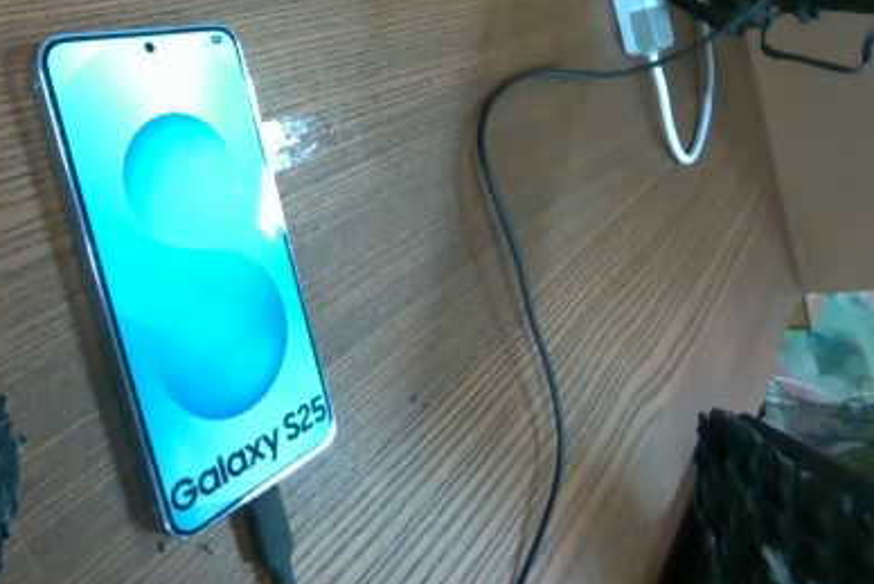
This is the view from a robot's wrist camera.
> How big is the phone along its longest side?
145mm
